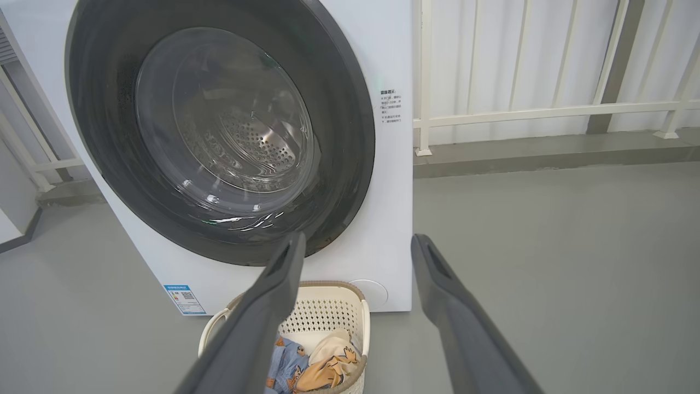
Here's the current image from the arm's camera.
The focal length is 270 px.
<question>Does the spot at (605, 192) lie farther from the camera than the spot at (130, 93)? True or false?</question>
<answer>True</answer>
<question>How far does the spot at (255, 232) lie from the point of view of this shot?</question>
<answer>18.8 inches</answer>
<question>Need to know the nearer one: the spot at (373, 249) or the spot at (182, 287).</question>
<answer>The spot at (373, 249)</answer>
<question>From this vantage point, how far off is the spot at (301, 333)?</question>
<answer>23.4 inches</answer>
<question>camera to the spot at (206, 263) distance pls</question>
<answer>22.3 inches</answer>
